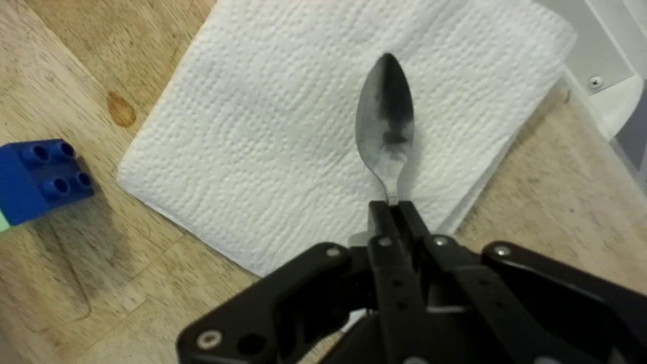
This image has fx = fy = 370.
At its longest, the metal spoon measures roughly 2.3 inches.
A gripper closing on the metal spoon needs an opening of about 0.9 inches.
